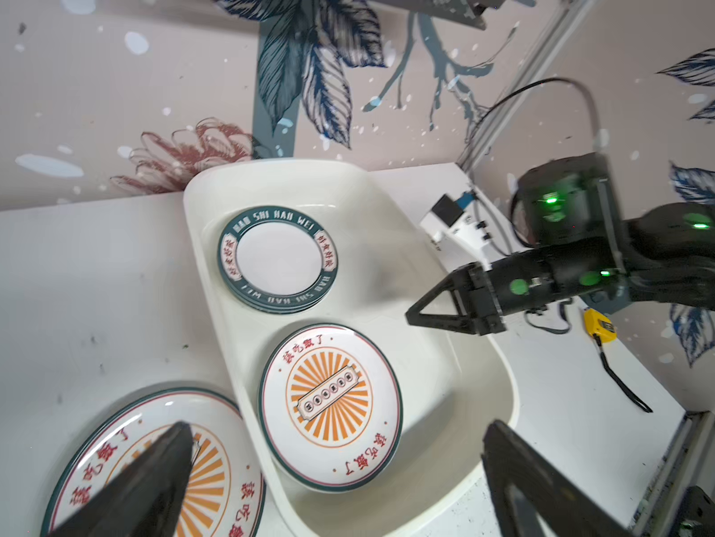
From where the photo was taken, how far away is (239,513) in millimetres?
294

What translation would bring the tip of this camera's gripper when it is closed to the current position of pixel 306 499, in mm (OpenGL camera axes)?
(-48, -178, -221)

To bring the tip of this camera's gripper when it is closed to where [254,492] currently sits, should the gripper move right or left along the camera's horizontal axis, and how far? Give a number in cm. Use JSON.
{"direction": "left", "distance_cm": 9.9}

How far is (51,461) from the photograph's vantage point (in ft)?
0.867

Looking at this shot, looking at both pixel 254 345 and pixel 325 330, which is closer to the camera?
pixel 254 345

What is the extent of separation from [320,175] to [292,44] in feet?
0.608

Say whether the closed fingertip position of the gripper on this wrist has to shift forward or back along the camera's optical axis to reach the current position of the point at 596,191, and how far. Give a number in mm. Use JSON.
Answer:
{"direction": "forward", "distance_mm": 169}

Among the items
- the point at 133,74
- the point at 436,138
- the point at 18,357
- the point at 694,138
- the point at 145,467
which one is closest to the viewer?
the point at 145,467

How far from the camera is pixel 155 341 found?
0.351 metres

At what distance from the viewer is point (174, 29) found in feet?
1.152

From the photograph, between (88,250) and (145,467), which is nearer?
(145,467)

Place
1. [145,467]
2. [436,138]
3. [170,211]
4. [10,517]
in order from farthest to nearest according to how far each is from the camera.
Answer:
[436,138]
[170,211]
[10,517]
[145,467]

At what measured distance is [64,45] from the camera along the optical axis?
0.306 meters

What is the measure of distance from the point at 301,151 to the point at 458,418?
0.510 m

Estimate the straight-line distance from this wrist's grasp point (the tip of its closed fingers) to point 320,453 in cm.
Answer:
28.6

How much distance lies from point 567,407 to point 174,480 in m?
0.616

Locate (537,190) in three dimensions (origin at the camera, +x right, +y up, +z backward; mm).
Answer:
(161, 66, -283)

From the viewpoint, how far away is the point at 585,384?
1.880 ft

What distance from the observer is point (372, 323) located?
1.565ft

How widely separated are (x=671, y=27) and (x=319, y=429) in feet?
2.792

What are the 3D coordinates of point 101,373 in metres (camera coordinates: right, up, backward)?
(-0.283, -0.108, -0.314)

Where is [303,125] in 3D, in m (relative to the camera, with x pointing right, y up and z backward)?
(-0.103, 0.249, -0.553)

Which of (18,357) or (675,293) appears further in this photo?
(18,357)

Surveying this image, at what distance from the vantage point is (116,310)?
1.157ft

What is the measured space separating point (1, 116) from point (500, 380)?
2.217 feet

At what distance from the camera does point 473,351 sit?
446 millimetres

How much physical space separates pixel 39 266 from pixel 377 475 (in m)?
0.476
